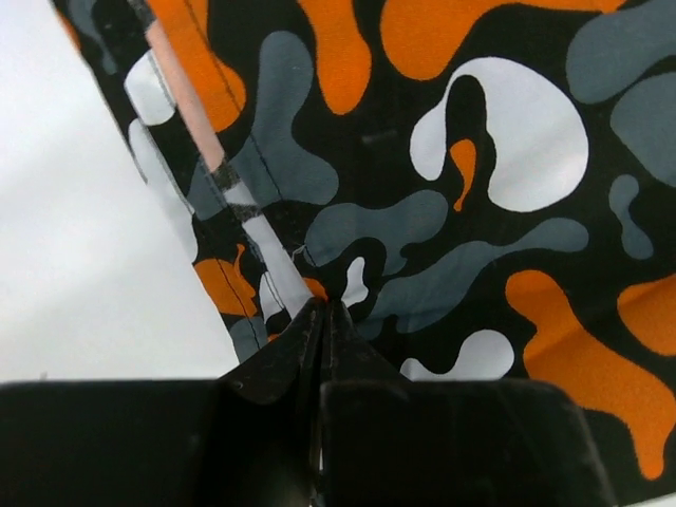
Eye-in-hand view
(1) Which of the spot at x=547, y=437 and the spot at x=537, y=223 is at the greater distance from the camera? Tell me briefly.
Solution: The spot at x=537, y=223 is farther.
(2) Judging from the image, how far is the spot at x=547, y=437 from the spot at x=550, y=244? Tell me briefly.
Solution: Around 11.5 centimeters, point to point.
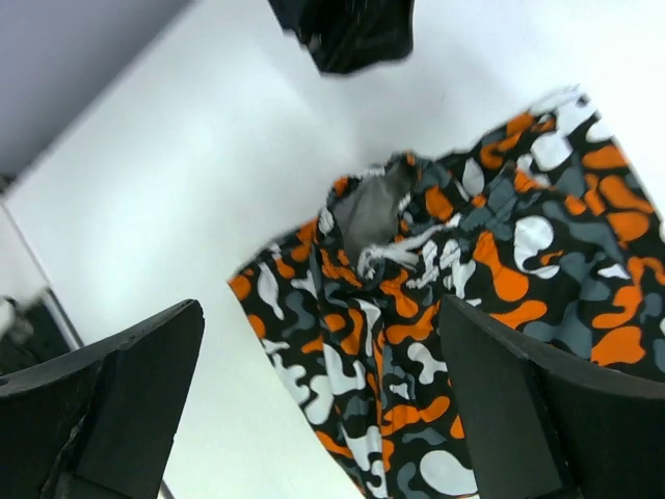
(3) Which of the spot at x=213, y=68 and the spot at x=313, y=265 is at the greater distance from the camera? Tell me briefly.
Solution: The spot at x=213, y=68 is farther.
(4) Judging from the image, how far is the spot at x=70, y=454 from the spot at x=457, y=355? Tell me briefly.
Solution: Around 10.2 centimeters, point to point.
